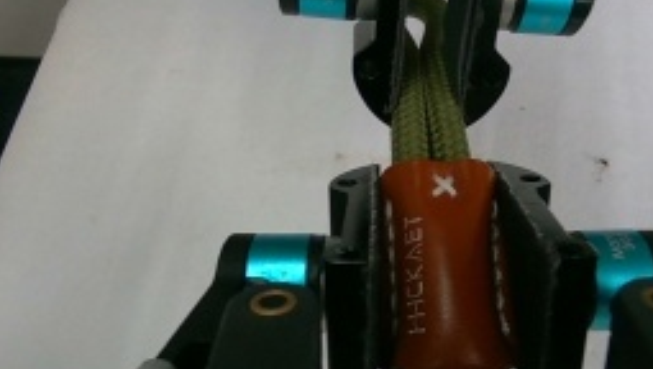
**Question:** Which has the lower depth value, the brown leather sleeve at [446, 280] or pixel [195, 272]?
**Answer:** The brown leather sleeve at [446, 280]

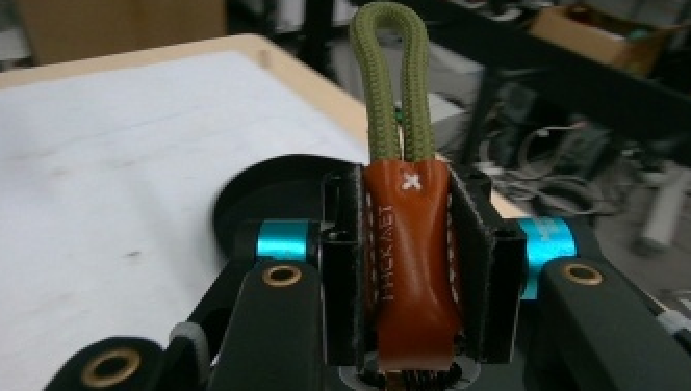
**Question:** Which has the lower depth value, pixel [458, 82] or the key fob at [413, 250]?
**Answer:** The key fob at [413, 250]

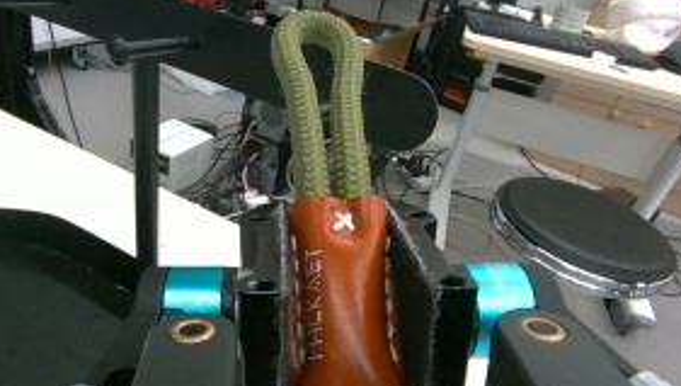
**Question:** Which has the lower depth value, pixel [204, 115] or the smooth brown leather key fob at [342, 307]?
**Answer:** The smooth brown leather key fob at [342, 307]

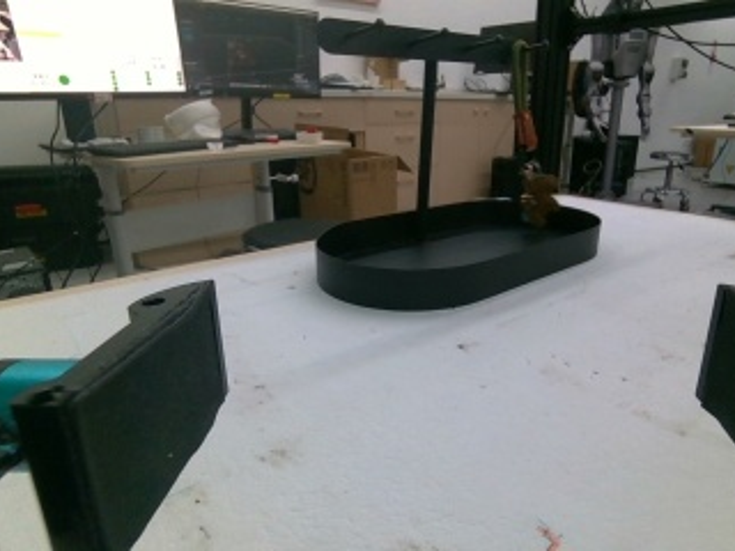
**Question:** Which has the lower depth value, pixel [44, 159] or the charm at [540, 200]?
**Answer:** The charm at [540, 200]

